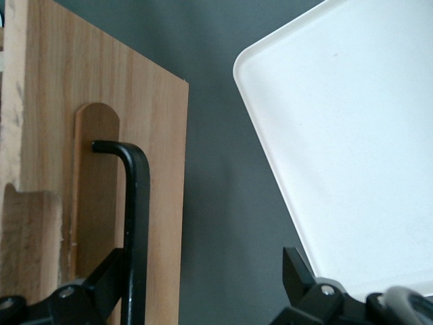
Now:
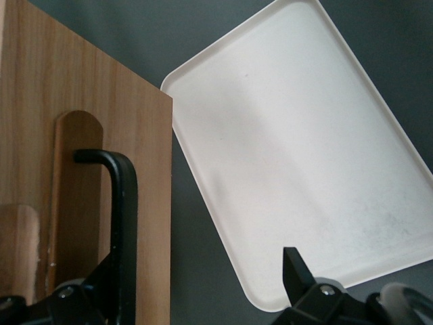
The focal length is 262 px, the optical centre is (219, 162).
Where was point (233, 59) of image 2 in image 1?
[321, 35]
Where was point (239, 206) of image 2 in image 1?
[318, 197]
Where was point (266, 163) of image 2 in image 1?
[353, 154]
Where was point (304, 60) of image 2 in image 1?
[410, 39]
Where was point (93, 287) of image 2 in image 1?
on the gripper
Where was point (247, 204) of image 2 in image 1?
[326, 195]
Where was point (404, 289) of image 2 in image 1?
on the gripper
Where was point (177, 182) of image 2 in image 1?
[247, 167]
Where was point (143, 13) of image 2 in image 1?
out of view
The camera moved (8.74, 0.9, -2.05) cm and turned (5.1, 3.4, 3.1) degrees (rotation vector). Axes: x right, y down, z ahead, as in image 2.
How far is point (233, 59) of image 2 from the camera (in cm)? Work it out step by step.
Match in image 1: (321, 35)
Lens distortion: small
With the camera's turn undone = (321, 35) rotated by (-5.1, -3.4, -3.1) degrees = (294, 60)
Parallax in x = 294 − 233 = 61 px
Pixels from centre = 294 − 219 = 75 px
Depth = (focal length × move right − pixels from centre × move ahead) ÷ parallax = (262 × 8.74 − 75 × (-2.05)) ÷ 61 = (2289.88 − (-153.75)) ÷ 61 = 2443.63 ÷ 61 = 40.1 cm
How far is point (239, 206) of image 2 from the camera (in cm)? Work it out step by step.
Match in image 1: (318, 197)
Lens distortion: small
With the camera's turn undone = (318, 197) rotated by (-5.1, -3.4, -3.1) degrees = (304, 215)
Parallax in x = 304 − 239 = 65 px
Pixels from centre = 304 − 219 = 85 px
Depth = (focal length × move right − pixels from centre × move ahead) ÷ parallax = (262 × 8.74 − 85 × (-2.05)) ÷ 65 = (2289.88 − (-174.25)) ÷ 65 = 2464.13 ÷ 65 = 37.9 cm
